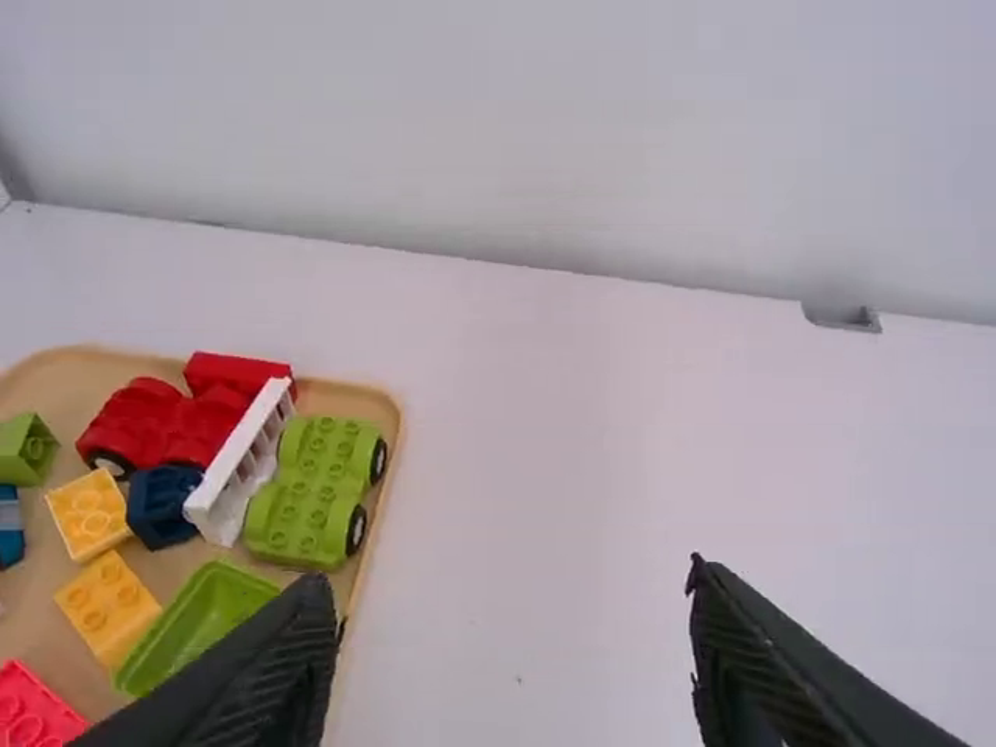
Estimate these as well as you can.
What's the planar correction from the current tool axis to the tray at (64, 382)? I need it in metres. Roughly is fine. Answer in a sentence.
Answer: Move the gripper 0.30 m to the left and 0.11 m down.
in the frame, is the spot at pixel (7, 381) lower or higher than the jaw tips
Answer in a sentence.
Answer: The spot at pixel (7, 381) is higher in the frame.
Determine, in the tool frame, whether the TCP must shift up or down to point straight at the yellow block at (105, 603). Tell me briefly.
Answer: Move the gripper down.
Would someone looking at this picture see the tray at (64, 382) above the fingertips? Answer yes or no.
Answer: Yes.
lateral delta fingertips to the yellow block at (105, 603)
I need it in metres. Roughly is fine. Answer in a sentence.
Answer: Seen from the wrist camera, the yellow block at (105, 603) is offset from the fingertips by 0.20 m to the left.
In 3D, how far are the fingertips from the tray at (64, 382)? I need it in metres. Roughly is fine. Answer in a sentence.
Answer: The Euclidean distance from the gripper fingertips to the tray at (64, 382) is 0.44 m.
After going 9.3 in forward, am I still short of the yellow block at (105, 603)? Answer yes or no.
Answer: no
